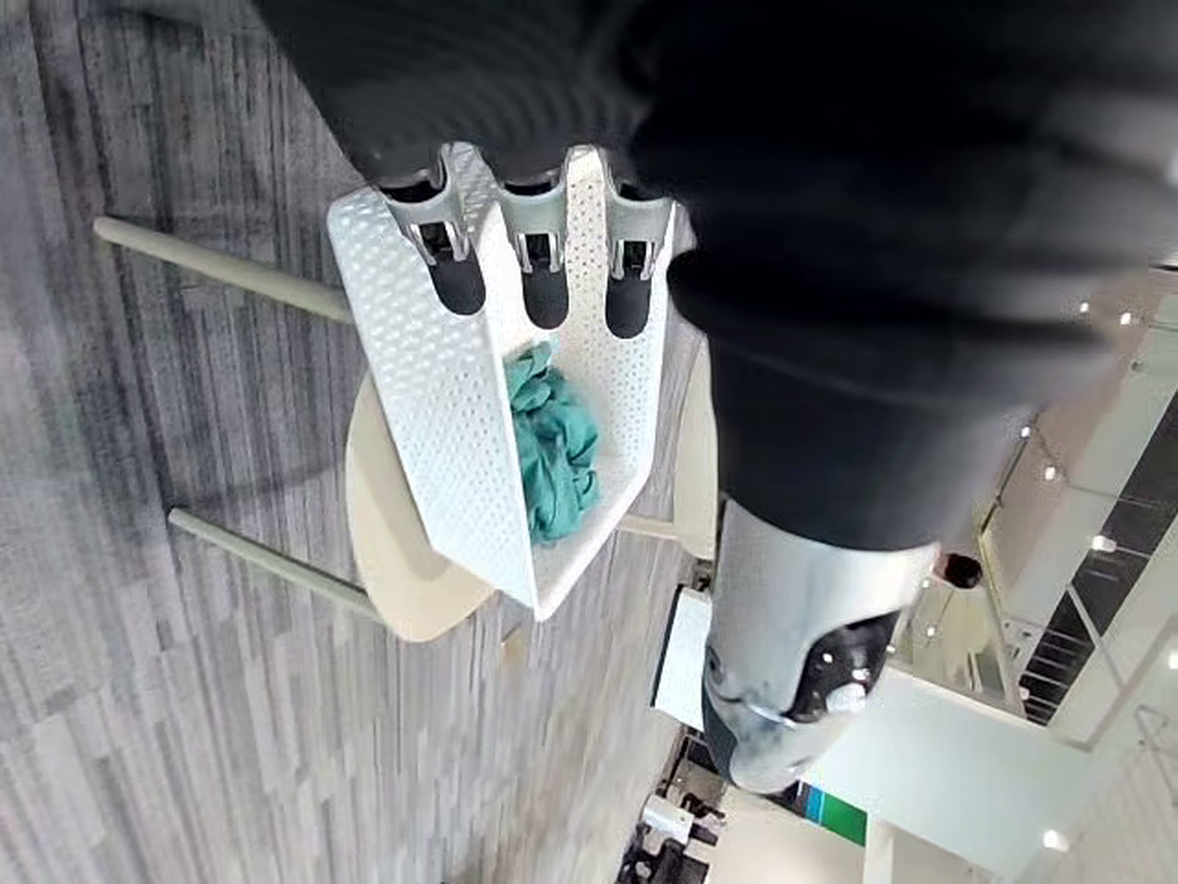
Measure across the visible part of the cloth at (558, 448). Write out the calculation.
Physical size ≈ 19.5 cm
Edges: (542, 343), (571, 532)
Size in the image = √((571 - 542)² + (532 - 343)²) = 191 px
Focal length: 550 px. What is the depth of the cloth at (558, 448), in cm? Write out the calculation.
Distance from the camera = focal length × physical size / size in the image = 550 × 19.5 / 191 = 56.2 cm
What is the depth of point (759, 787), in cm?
13.2
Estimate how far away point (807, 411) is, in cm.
6.4
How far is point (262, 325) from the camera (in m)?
0.746
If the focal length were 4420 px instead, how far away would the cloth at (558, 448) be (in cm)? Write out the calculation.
Distance from the camera = focal length × physical size / size in the image = 4420 × 19.5 / 191 = 451.3 cm
